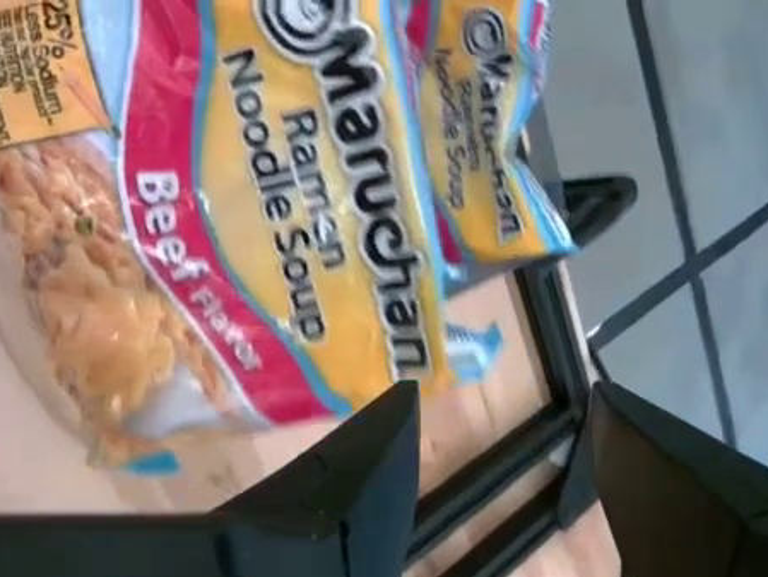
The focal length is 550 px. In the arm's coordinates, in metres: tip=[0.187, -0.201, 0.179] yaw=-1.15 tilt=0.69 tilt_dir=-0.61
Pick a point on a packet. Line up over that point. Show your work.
Packet: pixel (479, 40)
Where the gripper would land: (254, 338)
Error right in the picture ≈ 0.066 m
Error up in the picture ≈ 0.126 m
Picture right, in the arm's axes = (cos(yaw), sin(yaw)) = (cos(-1.15), sin(-1.15)) = (0.408, -0.913)
Picture up, in the arm's axes = (-sin(yaw), cos(yaw)) = (0.913, 0.408)
Move = error right · picture right + error up · picture up = 0.066 · (0.408, -0.913) + 0.126 · (0.913, 0.408) = (0.142, -0.009) m
Goal = tip + move = (0.187, -0.201) + (0.142, -0.009) = (0.329, -0.210) m
Length of the move = √(0.142² + (-0.009)²) = 0.142 m
Lined up already (within 0.02 m)? 0.142 ≥ 0.02, so no
